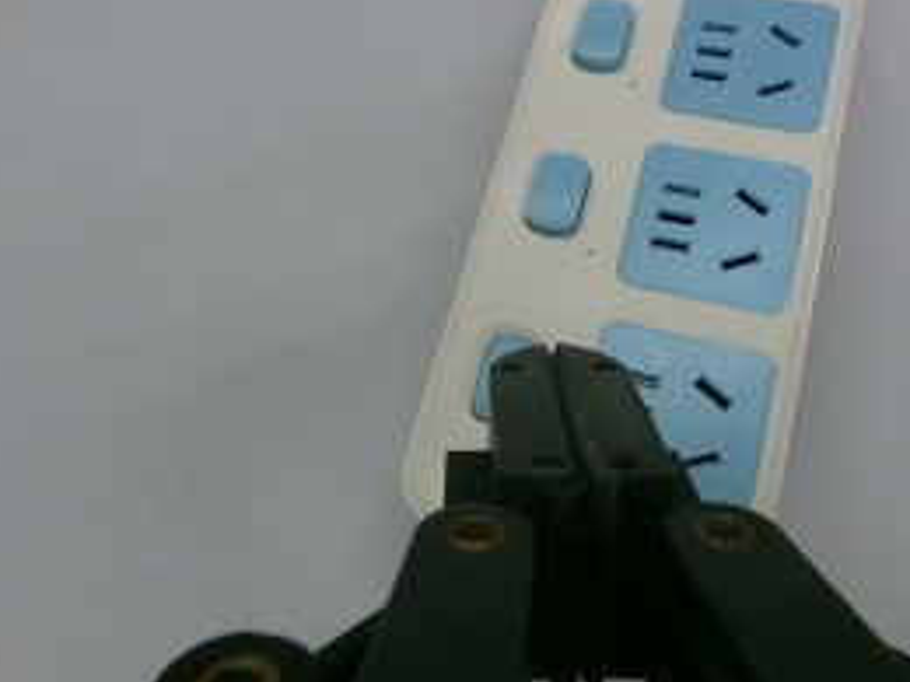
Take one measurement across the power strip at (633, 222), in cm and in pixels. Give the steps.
Real size ~ 6.9 cm
Opposite edges: (488, 197), (819, 256)
Size in pixels = sqrt((819 - 488)**2 + (256 - 197)**2) = 336 px
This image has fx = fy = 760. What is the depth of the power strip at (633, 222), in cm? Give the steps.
Depth = focal length * real size / size in pixels = 760 * 6.9 / 336 = 15.6 cm
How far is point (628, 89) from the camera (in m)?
0.17
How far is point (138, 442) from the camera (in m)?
0.19
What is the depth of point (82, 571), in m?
0.18
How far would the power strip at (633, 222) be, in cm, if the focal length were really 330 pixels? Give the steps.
Depth = focal length * real size / size in pixels = 330 * 6.9 / 336 = 6.8 cm
